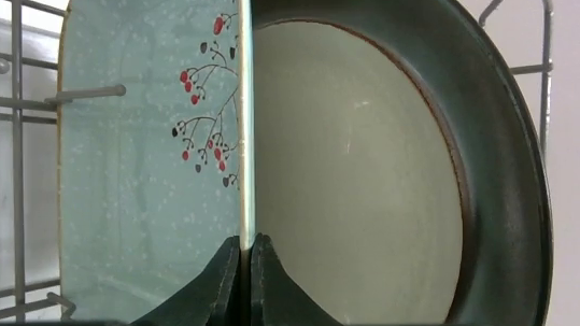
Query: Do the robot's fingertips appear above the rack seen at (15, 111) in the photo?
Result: No.
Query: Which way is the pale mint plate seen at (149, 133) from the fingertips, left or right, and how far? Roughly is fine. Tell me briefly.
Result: Best guess: 2 in to the left.
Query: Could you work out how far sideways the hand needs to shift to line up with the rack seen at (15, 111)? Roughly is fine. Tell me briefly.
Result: Looks like 5 in to the left.
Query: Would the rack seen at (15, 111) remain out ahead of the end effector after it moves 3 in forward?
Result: yes
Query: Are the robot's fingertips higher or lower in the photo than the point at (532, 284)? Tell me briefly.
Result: The robot's fingertips are higher in the photo.
